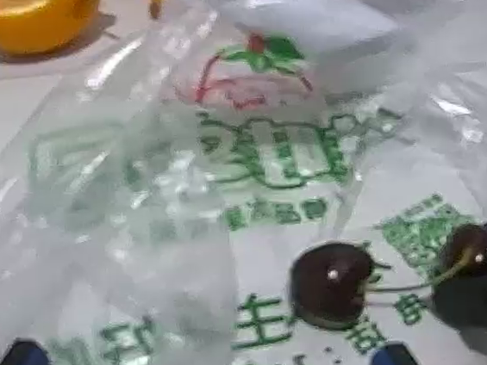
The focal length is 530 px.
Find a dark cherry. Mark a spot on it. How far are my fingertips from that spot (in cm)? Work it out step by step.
Where the fingertips would meet: pixel (203, 352), depth ≈ 13.1 cm
Dark cherry: pixel (330, 275), depth ≈ 16.5 cm
Ahead = object depth − fingertip depth = 16.5 − 13.1 = 3.4 cm
Right of the fingertips ≈ 4.0 cm
Down from the fingertips ≈ -1.5 cm
Straight-line distance = √(ahead² + right² + down²) = √(3.4² + 4.0² + (-1.5)²) = 5.5 cm
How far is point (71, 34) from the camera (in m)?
0.305
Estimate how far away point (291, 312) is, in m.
0.180
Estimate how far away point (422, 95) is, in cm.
22.6
